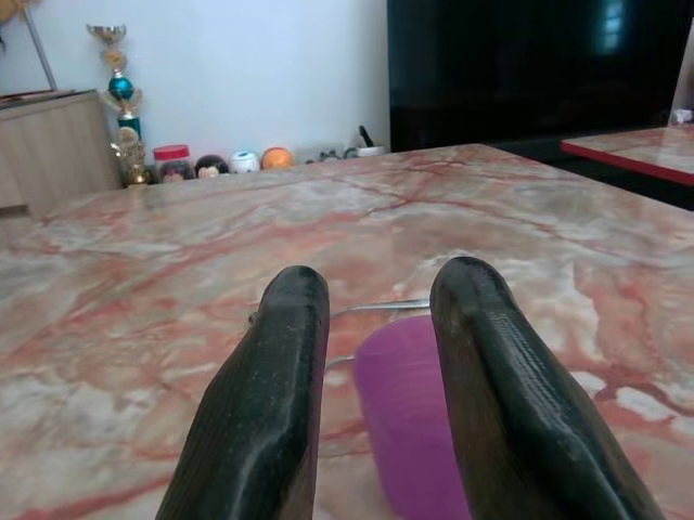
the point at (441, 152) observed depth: 93.4 centimeters
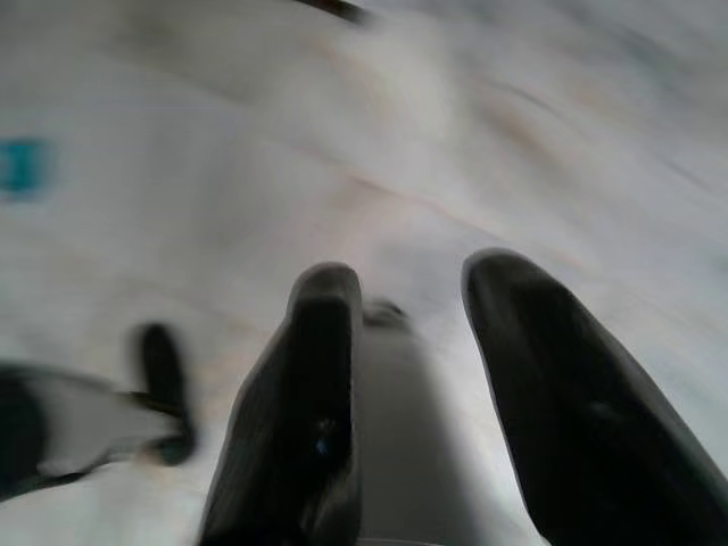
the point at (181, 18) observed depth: 75.1 centimeters
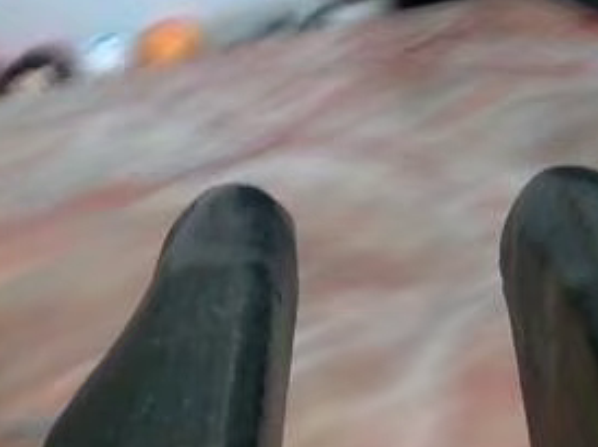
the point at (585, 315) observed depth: 7.3 centimeters
